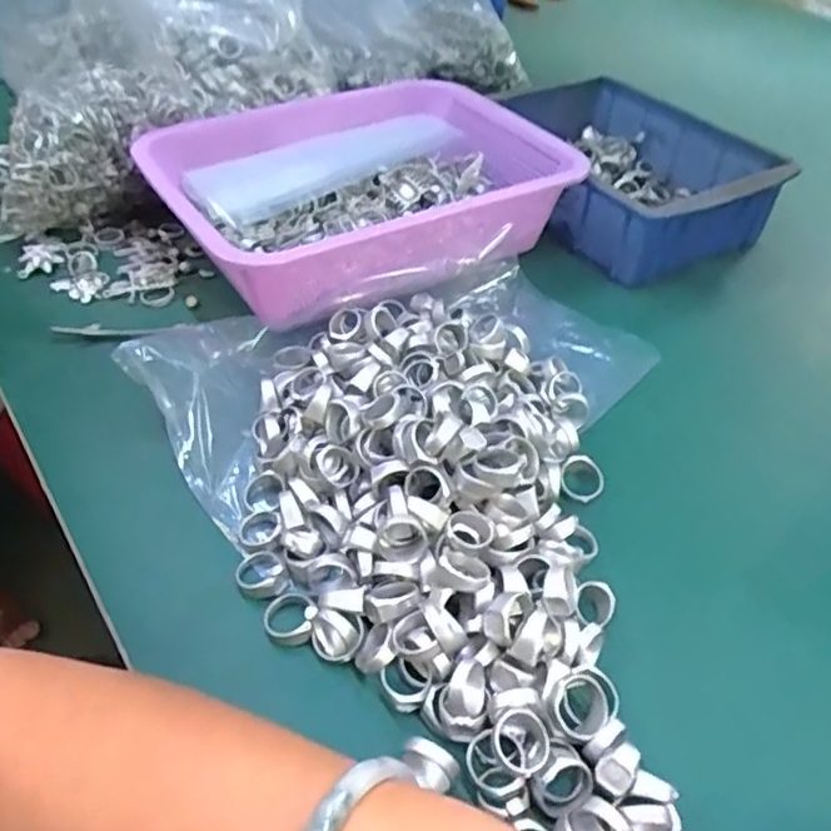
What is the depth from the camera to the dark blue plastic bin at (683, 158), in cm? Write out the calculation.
Edges: (501, 101), (766, 222)
Real size parallel to the image plane ≈ 26.1 cm
Apparent size = √((766 − 501)² + (222 − 101)²) = 291 px
Focal length ≈ 730 px
Depth = focal length × real size / apparent size = 730 × 26.1 / 291 = 65.5 cm
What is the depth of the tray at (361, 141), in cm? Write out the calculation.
Edges: (192, 235), (583, 155)
Real size parallel to the image plane ≈ 32.0 cm
Apparent size = √((583 − 192)² + (235 − 155)²) = 399 px
Depth = focal length × real size / apparent size = 730 × 32.0 / 399 = 58.5 cm
